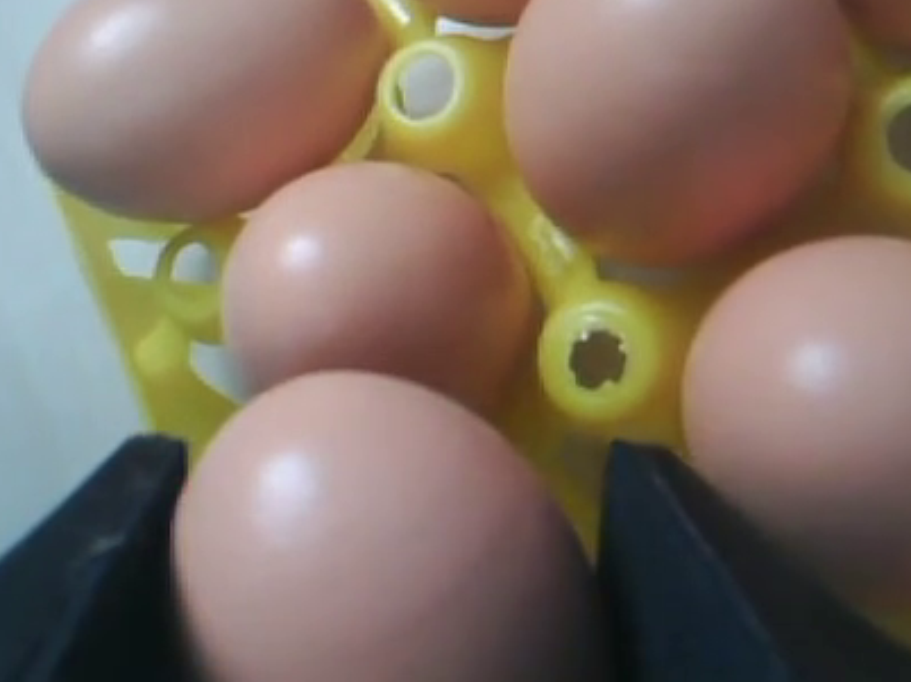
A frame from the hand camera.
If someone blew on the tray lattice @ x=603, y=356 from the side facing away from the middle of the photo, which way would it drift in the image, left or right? left
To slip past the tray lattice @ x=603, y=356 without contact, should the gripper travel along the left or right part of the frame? left
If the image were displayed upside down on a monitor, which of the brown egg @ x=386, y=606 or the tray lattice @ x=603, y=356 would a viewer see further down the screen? the tray lattice
